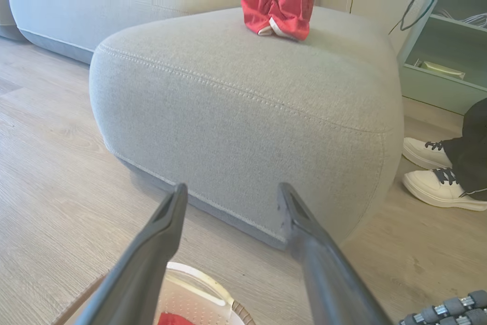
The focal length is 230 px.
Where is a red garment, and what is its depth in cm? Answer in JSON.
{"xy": [280, 14], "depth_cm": 38.6}
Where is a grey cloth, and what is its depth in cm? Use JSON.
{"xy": [235, 111], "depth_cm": 31.7}
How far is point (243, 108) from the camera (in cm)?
31.2
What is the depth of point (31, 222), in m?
0.47
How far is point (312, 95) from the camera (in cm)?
29.9
